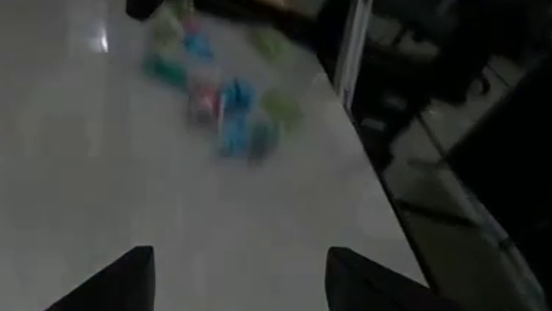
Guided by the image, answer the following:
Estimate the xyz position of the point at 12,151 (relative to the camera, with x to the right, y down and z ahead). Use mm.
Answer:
(-171, -3, 285)

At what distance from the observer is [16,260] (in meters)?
0.235

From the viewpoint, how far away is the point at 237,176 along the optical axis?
382 millimetres

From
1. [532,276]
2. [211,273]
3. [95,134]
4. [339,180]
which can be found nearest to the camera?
[211,273]

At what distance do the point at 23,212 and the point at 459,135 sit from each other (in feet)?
9.434

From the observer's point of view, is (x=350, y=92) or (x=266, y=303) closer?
(x=266, y=303)

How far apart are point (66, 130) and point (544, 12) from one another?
0.649m

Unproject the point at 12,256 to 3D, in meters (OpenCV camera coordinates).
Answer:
(-0.144, 0.055, 0.235)

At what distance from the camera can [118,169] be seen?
1.056 ft

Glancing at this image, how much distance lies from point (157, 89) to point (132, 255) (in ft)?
1.104

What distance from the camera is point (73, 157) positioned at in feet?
1.011

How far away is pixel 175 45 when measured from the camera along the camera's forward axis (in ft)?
1.575

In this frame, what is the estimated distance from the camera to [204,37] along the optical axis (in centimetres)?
52.2

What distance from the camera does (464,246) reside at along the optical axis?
2.218 meters

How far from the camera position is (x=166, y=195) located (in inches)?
12.90

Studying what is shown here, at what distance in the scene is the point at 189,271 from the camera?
29.1cm

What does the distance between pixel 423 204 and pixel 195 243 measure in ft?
7.011

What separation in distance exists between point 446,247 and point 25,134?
6.831ft

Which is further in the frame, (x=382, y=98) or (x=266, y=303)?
(x=382, y=98)

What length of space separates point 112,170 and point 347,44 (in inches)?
14.88

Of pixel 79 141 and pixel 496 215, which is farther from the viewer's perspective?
pixel 496 215

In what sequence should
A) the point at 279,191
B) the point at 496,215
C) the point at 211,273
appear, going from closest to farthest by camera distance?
the point at 211,273
the point at 279,191
the point at 496,215

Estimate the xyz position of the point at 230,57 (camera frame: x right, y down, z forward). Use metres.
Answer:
(-0.052, -0.106, 0.518)
